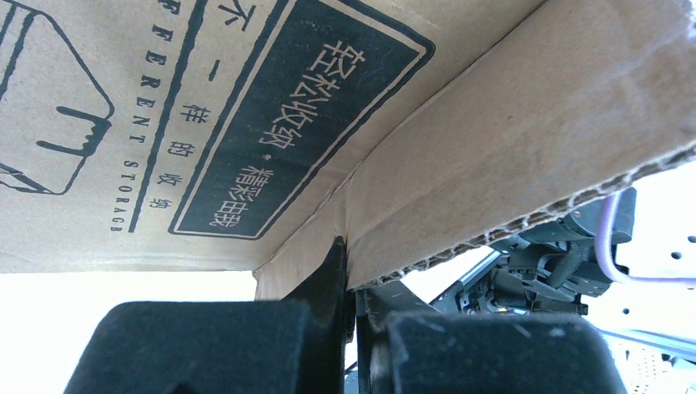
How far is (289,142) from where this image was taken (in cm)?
13.7

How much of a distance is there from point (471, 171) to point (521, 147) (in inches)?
0.56

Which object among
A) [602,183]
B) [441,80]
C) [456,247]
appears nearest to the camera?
[602,183]

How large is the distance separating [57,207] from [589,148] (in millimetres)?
187

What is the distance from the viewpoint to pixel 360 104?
0.410 feet

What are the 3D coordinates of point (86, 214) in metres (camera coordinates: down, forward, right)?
(0.008, 0.152, -0.116)

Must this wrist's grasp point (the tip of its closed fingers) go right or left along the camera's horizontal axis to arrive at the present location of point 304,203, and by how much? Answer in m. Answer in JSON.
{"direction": "left", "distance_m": 0.023}

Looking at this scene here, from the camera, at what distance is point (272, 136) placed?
134 mm

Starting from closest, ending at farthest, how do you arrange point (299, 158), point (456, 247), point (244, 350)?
1. point (244, 350)
2. point (456, 247)
3. point (299, 158)

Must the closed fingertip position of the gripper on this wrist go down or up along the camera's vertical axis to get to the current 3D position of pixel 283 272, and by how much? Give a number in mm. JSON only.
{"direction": "down", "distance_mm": 20}

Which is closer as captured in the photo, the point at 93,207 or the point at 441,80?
the point at 441,80

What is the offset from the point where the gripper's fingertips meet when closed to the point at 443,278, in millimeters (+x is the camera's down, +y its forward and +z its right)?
(95, 348, 126)

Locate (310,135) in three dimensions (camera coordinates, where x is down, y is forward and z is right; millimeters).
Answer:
(-23, 135, -16)

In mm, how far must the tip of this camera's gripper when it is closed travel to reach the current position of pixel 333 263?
40

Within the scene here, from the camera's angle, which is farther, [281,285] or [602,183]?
[281,285]

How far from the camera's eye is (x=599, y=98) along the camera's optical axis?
74 mm

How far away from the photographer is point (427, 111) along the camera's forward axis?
0.408ft

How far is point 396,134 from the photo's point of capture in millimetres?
135

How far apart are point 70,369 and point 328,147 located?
9.75 inches

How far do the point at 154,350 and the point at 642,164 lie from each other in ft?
0.257

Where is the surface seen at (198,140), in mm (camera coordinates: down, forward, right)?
(-21, 130, -57)

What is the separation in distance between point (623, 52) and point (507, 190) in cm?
3.6

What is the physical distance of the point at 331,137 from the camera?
136mm

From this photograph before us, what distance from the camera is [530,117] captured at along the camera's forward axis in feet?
0.287

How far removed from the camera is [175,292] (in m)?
0.272

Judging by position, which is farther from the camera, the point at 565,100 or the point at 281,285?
the point at 281,285

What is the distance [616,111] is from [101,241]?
0.204 m
